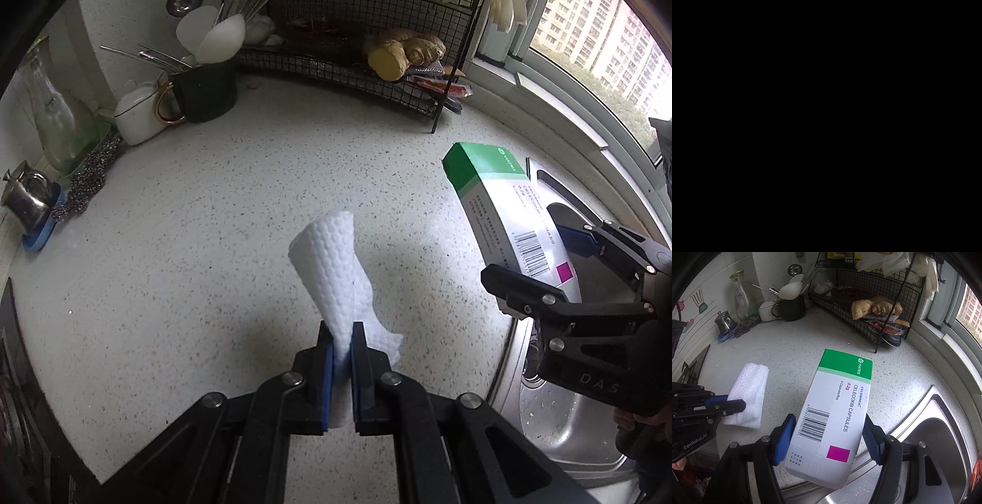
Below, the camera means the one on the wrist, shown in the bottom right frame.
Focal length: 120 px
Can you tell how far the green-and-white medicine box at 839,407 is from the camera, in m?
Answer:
0.099 m
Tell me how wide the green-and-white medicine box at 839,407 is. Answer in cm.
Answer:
5.5 cm
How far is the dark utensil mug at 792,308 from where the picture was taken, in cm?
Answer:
31.0 cm
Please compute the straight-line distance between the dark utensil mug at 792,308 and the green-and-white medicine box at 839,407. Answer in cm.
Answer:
36.4 cm
